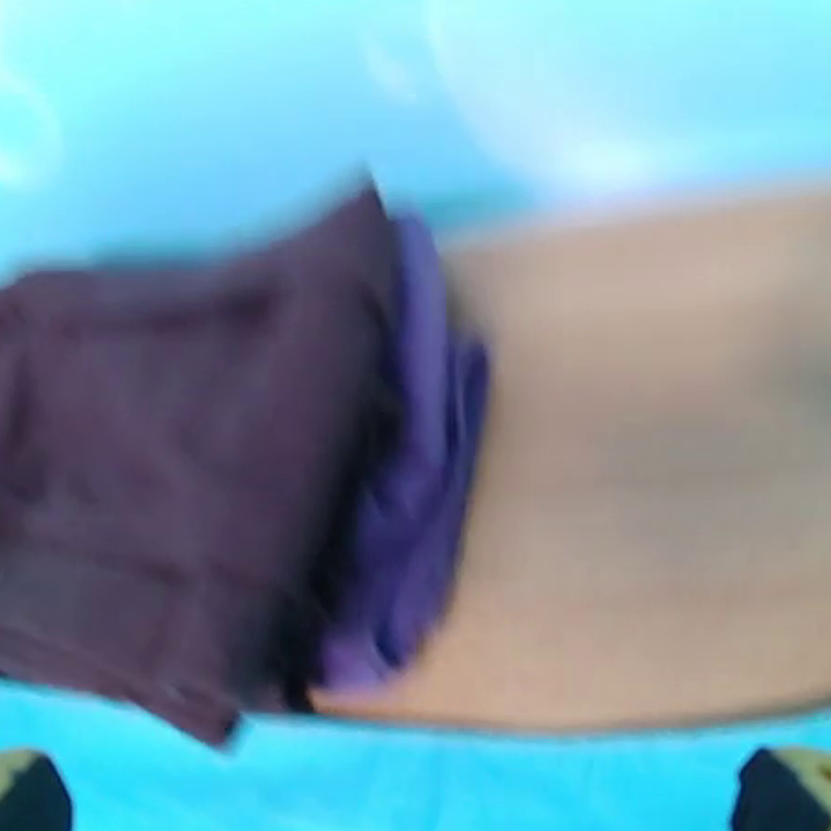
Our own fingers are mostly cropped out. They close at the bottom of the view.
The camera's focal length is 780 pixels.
Q: What's the approach distance from the fingertips to the brown garment seen at (153, 432)? Reply in plain English.
A: 8.4 in ahead.
Q: Do you know how far the fingertips are from the purple cloth seen at (415, 498)? Reply in plain English.
A: Looks like 8.3 in.
Q: Must the end effector translate rightward to align with the brown garment seen at (153, 432)? Write 1 for yes and 0 for no.
A: 0
